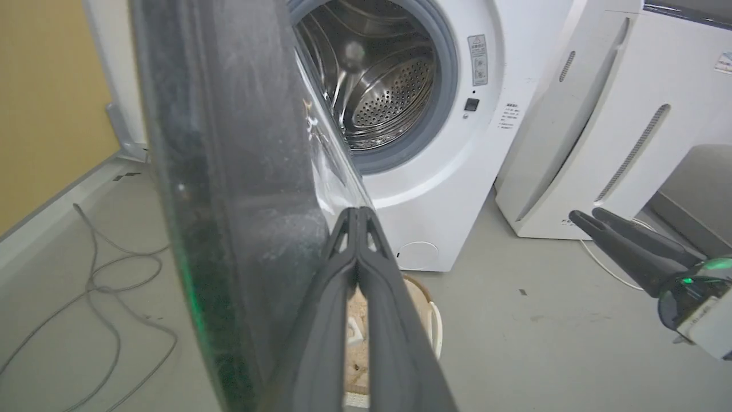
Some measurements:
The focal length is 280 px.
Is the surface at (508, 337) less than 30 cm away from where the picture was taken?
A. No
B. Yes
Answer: A. No
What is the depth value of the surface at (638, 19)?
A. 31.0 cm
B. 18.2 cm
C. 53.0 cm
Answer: C. 53.0 cm
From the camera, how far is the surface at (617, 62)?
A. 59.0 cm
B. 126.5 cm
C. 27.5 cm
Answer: A. 59.0 cm
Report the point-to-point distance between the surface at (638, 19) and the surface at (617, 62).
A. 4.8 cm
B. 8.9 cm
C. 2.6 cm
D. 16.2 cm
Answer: B. 8.9 cm
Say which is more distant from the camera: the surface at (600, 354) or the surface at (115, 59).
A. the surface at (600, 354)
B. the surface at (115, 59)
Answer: B. the surface at (115, 59)
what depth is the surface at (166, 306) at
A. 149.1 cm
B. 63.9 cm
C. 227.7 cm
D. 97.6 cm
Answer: B. 63.9 cm
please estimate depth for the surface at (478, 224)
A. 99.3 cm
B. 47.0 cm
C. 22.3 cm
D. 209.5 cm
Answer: A. 99.3 cm
